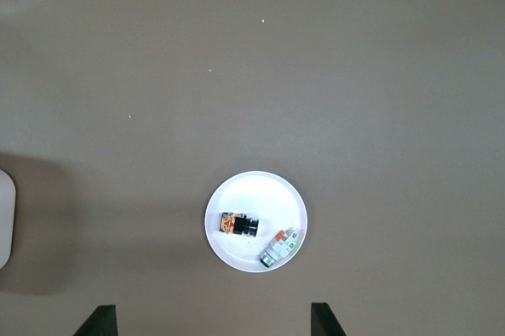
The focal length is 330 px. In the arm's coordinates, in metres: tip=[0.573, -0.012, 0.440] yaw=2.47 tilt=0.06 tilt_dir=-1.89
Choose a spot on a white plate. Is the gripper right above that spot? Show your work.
White plate: at (255, 193)
Going straight down, the gripper lands at: (232, 208)
Gap right in the image ≈ 0.041 m
Gap up in the image ≈ 0.027 m
Image right, in the arm's axes = (cos(yaw), sin(yaw)) = (cos(2.47), sin(2.47)) = (-0.783, 0.622)
Image up, in the arm's axes = (-sin(yaw), cos(yaw)) = (-0.622, -0.783)
Move = gap right × image right + gap up × image up = 0.041 × (-0.783, 0.622) + 0.027 × (-0.622, -0.783) = (-0.049, 0.004) m
New position = tip + move = (0.573, -0.012) + (-0.049, 0.004) = (0.524, -0.008) m
Distance to move = √((-0.049)² + 0.004²) = 0.049 m
Lined up (within 0.02 m)? 0.049 ≥ 0.02, so no
